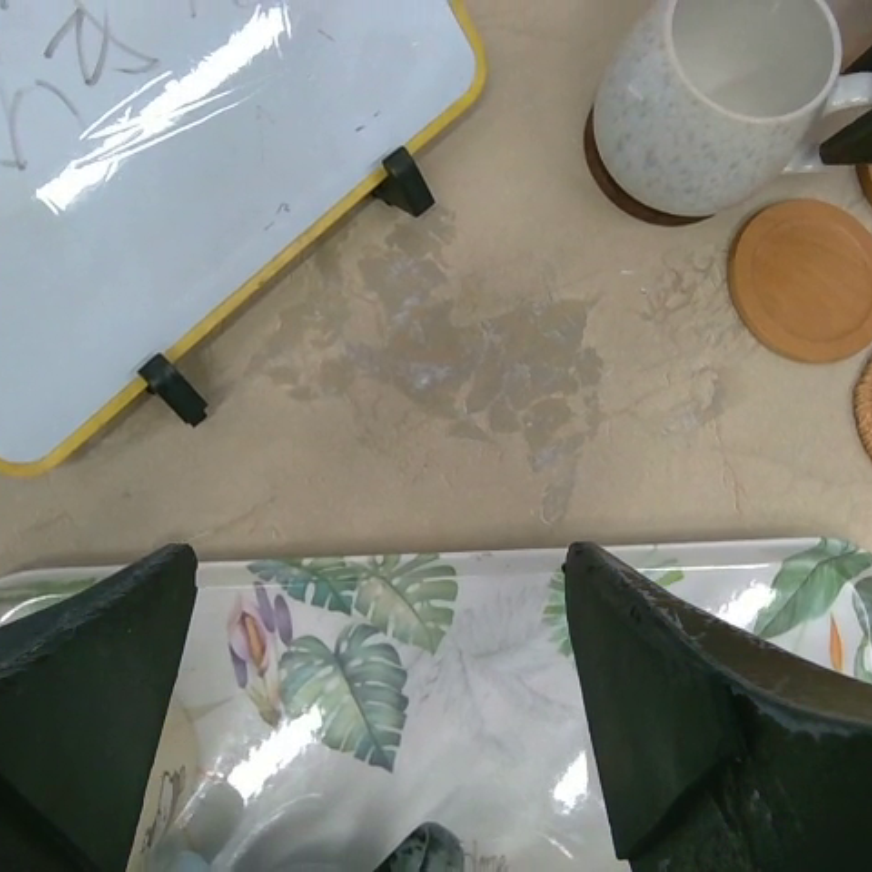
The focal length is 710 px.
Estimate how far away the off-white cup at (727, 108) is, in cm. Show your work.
Physical span ≈ 11.0 cm
Edge pixels: (594, 108), (849, 108)
Span in the image = 849 - 594 = 255 px
Distance = focal length × physical span / span in the image = 710 × 11.0 / 255 = 30.6 cm
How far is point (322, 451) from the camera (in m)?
0.341
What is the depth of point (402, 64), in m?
0.329
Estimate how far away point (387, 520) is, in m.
0.339
